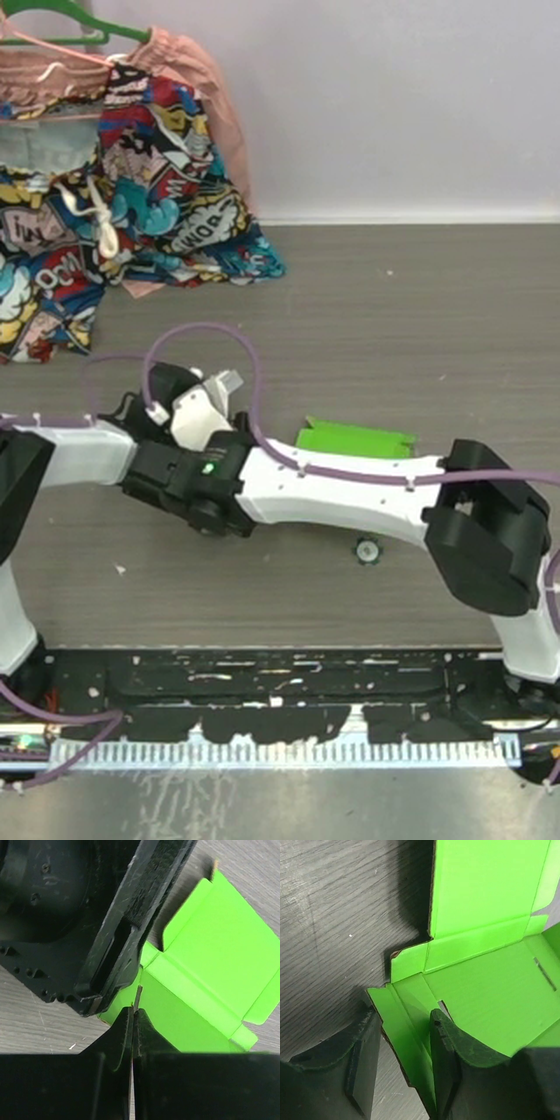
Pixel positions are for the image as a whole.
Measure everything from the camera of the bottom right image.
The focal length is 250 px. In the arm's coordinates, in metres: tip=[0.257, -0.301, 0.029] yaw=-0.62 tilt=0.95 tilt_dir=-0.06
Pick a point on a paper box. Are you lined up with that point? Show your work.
Paper box: pixel (488, 974)
Going straight down, the gripper lands at: (403, 1011)
Offset right in the picture ≈ 0.084 m
Offset up in the picture ≈ 0.001 m
Picture right, in the arm's axes = (cos(yaw), sin(yaw)) = (cos(-0.62), sin(-0.62)) = (0.814, -0.581)
Picture up, in the arm's axes = (-sin(yaw), cos(yaw)) = (0.581, 0.814)
Move = offset right × picture right + offset up × picture up = 0.084 × (0.814, -0.581) + 0.001 × (0.581, 0.814) = (0.069, -0.048) m
Goal = tip + move = (0.257, -0.301) + (0.069, -0.048) = (0.326, -0.349) m
Length of the move = √(0.069² + (-0.048)²) = 0.084 m
Lined up (within 0.02 m)? 0.084 ≥ 0.02, so no
